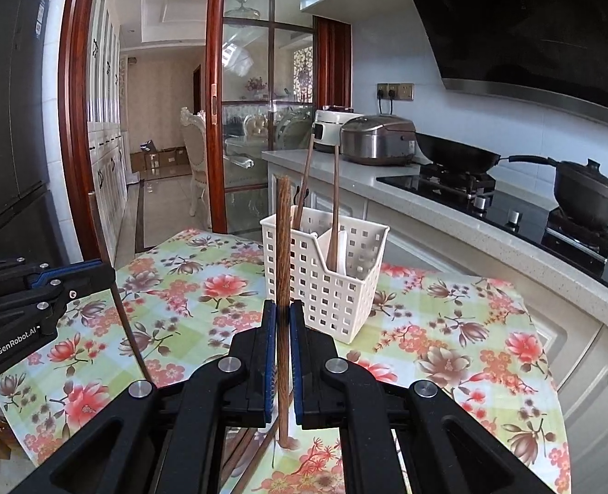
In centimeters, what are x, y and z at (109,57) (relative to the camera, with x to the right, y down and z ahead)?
(-184.2, -184.0, 180.6)

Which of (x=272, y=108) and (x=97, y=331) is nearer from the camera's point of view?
(x=97, y=331)

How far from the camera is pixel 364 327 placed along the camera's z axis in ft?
1.321

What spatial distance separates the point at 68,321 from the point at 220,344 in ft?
0.919

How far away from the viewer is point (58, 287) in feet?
0.368

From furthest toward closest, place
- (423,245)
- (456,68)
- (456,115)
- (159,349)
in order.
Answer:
(456,115) → (456,68) → (423,245) → (159,349)

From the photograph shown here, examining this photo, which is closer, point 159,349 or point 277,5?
point 159,349

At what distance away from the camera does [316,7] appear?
1118 millimetres

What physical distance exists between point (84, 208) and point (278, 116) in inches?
47.70

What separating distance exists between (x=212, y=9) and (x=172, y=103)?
4735 mm

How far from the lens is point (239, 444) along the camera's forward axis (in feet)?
0.750

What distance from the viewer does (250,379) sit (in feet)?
0.239

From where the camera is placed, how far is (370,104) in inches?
57.37

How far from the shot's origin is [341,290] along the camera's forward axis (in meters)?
0.338

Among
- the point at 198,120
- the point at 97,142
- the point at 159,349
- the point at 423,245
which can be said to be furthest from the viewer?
the point at 198,120

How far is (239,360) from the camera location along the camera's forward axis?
0.076 meters

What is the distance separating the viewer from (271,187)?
146.0 cm

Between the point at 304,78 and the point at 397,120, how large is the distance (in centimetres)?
79.0

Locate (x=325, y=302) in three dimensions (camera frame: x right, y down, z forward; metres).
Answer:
(0.028, 0.072, 0.363)

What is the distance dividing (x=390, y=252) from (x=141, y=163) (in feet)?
17.995

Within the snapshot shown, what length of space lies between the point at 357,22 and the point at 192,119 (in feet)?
5.093

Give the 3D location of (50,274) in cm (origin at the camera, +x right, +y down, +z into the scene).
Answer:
(-15.6, 1.8, 12.4)

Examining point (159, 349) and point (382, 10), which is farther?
point (382, 10)
